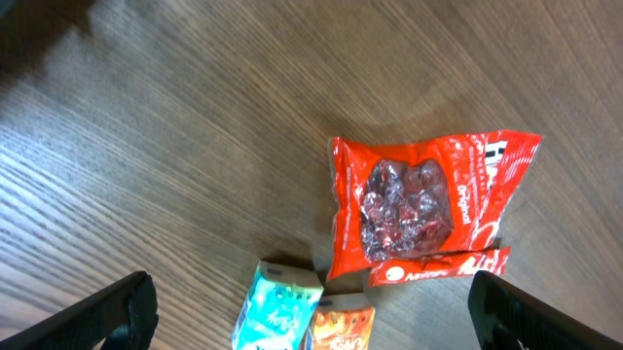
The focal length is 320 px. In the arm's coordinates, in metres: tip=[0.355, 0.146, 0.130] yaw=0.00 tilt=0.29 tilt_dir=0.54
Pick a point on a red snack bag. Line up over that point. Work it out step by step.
Red snack bag: at (422, 192)
Where the gripper would land: (262, 163)
Error right in the picture ≈ 0.110 m
Error up in the picture ≈ -0.019 m
Picture right, in the arm's axes = (cos(yaw), sin(yaw)) = (cos(0.00), sin(0.00)) = (1.000, 0.000)
Picture up, in the arm's axes = (-sin(yaw), cos(yaw)) = (0.000, 1.000)
Move = error right × picture right + error up × picture up = 0.110 × (1.000, 0.000) + (-0.019) × (0.000, 1.000) = (0.110, -0.019) m
Target = tip + move = (0.355, 0.146) + (0.110, -0.019) = (0.465, 0.127) m
Distance to move = √(0.110² + (-0.019)²) = 0.112 m
Already lined up (within 0.02 m)? 0.112 ≥ 0.02, so no
